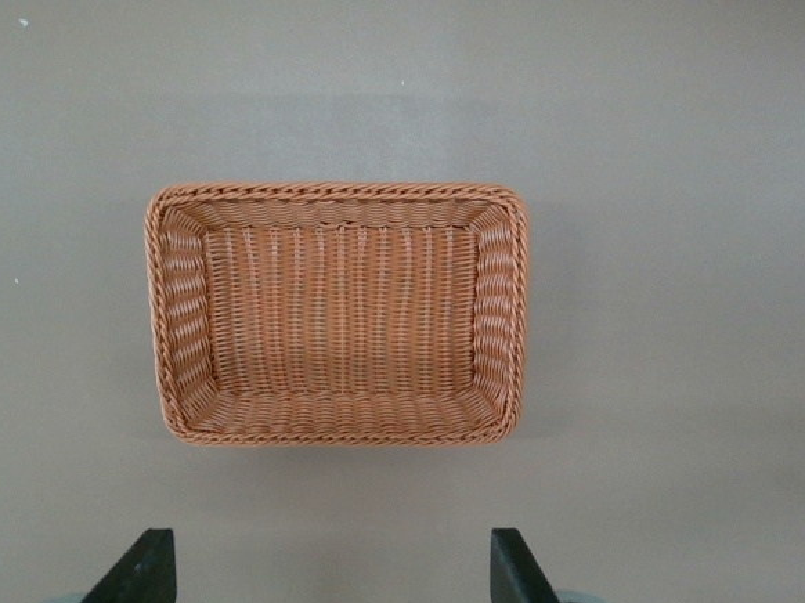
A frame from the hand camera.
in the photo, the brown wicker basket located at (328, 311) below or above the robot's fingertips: Above
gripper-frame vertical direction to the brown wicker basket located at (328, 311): Up
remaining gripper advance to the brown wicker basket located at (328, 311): 38.5 cm
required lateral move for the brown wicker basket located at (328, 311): Left
